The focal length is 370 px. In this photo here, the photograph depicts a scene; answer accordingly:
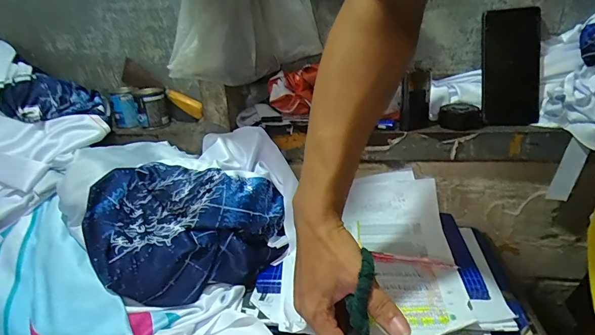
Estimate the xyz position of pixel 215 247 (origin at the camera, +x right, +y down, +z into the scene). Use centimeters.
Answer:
(-10.6, 10.2, 47.8)

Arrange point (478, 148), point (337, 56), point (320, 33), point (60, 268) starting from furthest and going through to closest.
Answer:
1. point (320, 33)
2. point (478, 148)
3. point (60, 268)
4. point (337, 56)

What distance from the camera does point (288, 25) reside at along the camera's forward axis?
0.595 metres

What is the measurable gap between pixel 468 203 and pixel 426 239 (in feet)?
0.368

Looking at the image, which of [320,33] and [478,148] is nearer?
[478,148]

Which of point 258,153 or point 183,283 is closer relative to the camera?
point 183,283

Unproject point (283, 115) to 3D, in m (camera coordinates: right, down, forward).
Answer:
(-0.024, -0.089, 0.636)

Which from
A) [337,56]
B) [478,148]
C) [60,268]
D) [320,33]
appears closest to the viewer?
[337,56]

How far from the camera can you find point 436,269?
48.1cm

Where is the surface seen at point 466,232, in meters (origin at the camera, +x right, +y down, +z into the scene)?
(0.275, 0.106, 0.605)

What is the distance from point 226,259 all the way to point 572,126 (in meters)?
0.511

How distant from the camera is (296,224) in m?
0.387

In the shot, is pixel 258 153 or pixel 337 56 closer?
pixel 337 56

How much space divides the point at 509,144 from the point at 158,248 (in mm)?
502

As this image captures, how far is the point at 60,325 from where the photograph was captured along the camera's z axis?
42.0 centimetres

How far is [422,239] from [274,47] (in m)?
0.378

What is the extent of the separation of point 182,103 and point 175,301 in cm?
34.8

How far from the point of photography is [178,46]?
514mm

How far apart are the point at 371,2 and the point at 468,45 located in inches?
11.72

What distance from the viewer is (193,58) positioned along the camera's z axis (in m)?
0.502

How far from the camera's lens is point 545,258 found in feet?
2.005

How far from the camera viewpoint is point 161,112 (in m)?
0.653

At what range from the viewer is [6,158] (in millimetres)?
535
